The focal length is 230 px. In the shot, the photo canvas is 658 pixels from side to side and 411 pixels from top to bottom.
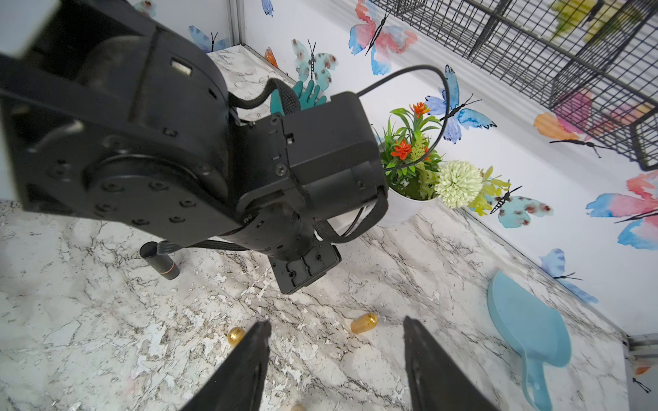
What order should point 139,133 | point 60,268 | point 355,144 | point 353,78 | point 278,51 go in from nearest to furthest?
point 139,133 < point 355,144 < point 60,268 < point 353,78 < point 278,51

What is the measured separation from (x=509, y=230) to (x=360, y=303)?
401 mm

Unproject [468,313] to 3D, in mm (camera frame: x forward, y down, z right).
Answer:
(397, 176, 238)

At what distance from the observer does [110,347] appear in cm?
26.7

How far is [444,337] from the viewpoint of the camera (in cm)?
36.7

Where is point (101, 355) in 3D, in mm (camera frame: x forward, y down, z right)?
(262, 161, -260)

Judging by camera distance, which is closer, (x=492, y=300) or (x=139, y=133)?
(x=139, y=133)

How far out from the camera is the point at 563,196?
1.395 feet

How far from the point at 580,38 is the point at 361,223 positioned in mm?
417

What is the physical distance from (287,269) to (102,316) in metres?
0.25

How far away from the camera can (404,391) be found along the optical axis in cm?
31.5

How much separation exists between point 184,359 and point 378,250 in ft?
1.03

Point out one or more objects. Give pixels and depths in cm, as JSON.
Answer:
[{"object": "white flower pot", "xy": [402, 209], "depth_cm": 37.2}]

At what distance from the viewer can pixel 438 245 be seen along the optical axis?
459mm

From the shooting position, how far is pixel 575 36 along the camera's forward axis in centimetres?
31.4

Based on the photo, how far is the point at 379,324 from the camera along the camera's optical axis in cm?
35.3

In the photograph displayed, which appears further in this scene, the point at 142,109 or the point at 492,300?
the point at 492,300

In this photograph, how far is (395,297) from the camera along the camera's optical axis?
0.38 meters
